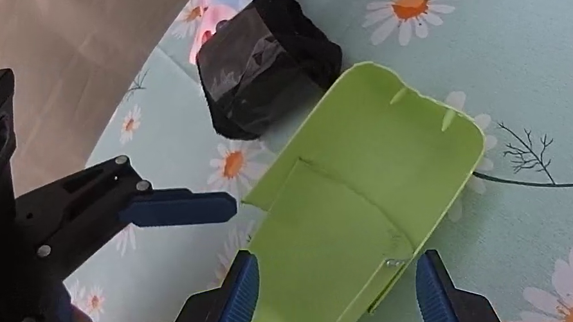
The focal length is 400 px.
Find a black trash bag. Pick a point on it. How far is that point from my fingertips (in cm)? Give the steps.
Where the fingertips would meet: at (334, 271), depth ≈ 12.9 cm
Black trash bag: at (266, 60), depth ≈ 19.9 cm
Forward = object depth - fingertip depth = 19.9 - 12.9 = 7.0 cm
Right of the fingertips ≈ -3.5 cm
Down from the fingertips ≈ -8.9 cm
Straight-line distance = √(forward² + right² + down²) = √(7.0² + (-3.5)² + (-8.9)²) = 11.9 cm
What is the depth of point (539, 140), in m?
0.154
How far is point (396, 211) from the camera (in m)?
0.169
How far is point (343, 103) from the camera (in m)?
0.170
